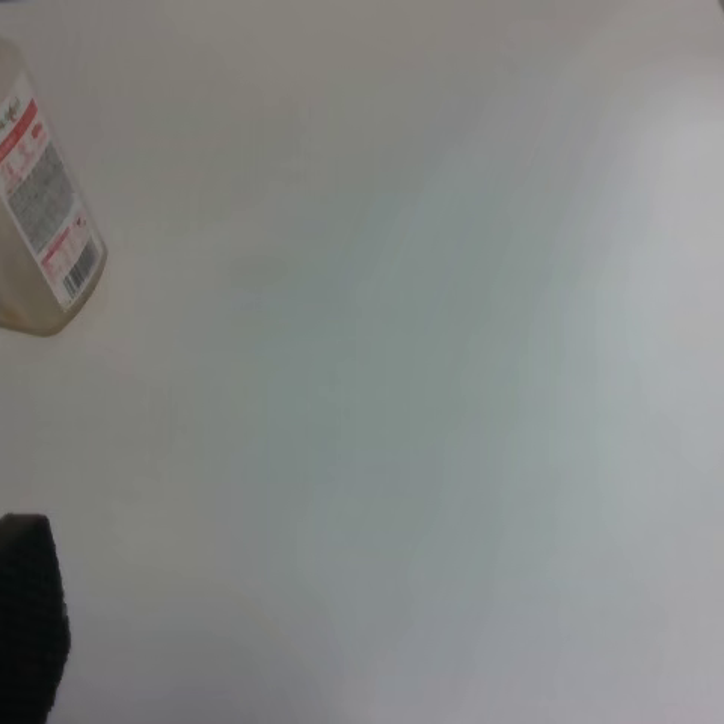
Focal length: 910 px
1. What distance is the bottle seen at [20, 237] from the robot's fingertips in centimetres? Number only.
32.7
